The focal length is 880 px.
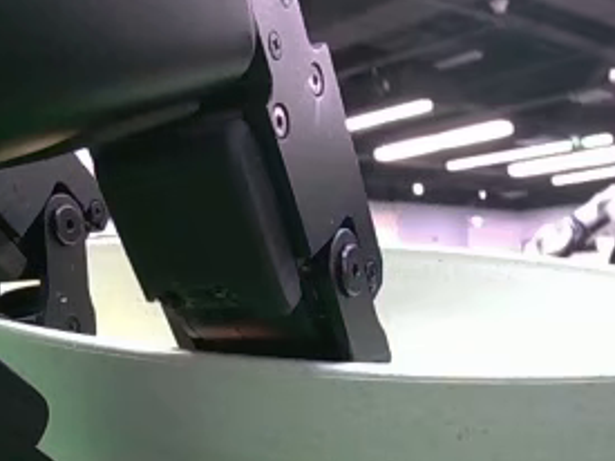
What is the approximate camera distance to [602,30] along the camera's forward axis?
6734 millimetres

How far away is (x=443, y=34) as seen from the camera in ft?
22.13

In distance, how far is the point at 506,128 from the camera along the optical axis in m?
6.62

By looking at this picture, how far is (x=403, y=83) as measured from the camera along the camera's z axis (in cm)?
679.8

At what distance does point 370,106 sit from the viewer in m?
6.80

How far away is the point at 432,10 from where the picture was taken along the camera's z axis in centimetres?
644.3

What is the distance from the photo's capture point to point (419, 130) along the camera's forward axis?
6713 millimetres

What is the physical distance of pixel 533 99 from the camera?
664.1cm
